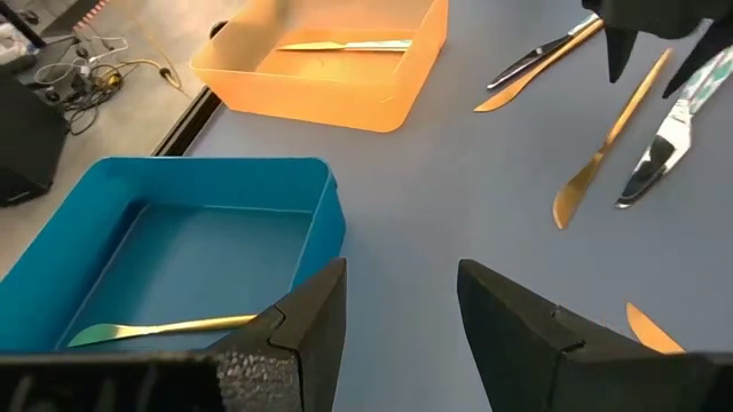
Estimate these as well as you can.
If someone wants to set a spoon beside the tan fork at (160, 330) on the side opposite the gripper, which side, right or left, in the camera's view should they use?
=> left
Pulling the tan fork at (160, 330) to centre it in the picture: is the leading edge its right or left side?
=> right
